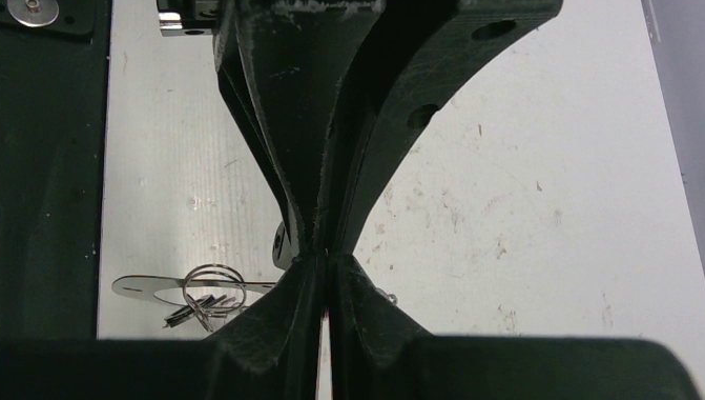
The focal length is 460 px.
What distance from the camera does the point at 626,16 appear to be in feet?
2.180

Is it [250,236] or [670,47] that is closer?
[250,236]

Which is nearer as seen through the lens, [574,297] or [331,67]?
[331,67]

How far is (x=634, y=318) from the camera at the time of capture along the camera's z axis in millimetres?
521

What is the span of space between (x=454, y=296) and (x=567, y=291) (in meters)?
0.150

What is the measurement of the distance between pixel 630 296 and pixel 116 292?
0.531 m

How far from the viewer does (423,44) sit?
0.266ft

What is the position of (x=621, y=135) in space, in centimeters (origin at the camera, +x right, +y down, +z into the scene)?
(34.1, -8.2, 59.0)

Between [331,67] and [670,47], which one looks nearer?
[331,67]

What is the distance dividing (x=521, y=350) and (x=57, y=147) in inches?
13.14

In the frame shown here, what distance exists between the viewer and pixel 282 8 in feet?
0.206

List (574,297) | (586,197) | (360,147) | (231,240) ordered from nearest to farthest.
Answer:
(360,147) → (231,240) → (574,297) → (586,197)

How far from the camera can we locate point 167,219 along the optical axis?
315 mm

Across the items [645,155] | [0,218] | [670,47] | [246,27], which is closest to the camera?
[246,27]

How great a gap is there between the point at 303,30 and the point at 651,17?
32.63 inches

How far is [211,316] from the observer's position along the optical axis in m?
0.315

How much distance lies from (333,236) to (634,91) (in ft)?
2.109

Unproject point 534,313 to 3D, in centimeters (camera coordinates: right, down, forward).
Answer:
(17.8, 11.1, 45.3)

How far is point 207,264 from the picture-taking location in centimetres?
32.0

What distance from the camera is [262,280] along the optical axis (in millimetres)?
336

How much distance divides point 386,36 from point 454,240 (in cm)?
35.5

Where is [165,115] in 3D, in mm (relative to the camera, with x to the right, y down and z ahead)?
(-138, -62, 331)

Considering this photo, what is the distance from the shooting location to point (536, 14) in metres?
0.075
